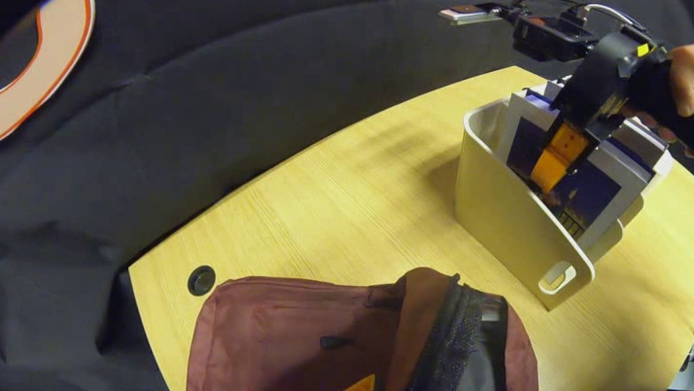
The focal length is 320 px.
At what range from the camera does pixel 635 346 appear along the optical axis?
0.249m

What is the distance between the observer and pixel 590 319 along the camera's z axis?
300 millimetres

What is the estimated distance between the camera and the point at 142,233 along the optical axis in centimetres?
47.0

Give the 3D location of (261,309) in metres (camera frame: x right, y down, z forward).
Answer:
(-0.094, 0.133, 0.302)

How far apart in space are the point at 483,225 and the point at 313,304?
25.0 centimetres

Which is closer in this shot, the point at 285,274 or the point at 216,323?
the point at 216,323

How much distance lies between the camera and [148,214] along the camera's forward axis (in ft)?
1.480

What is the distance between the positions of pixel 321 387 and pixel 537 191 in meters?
0.338

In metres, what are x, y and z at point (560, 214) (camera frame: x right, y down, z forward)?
(0.233, 0.012, 0.285)

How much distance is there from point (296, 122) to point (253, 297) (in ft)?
1.089

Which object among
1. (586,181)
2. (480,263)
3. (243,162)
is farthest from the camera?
(243,162)

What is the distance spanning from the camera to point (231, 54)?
345 mm

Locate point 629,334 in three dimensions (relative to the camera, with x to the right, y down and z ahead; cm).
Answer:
(41.0, 20.0, 26.6)

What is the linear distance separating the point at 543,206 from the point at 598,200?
0.195 ft

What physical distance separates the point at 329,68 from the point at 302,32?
91 mm

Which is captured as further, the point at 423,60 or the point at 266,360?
the point at 423,60

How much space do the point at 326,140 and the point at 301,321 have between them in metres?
0.418

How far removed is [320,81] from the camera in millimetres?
463

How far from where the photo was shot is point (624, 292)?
1.023 ft

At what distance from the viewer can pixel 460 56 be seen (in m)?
0.587

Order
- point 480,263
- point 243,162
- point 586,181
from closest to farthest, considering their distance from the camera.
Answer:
point 586,181
point 480,263
point 243,162

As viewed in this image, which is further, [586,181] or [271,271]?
[271,271]

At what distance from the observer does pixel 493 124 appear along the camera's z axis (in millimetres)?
368
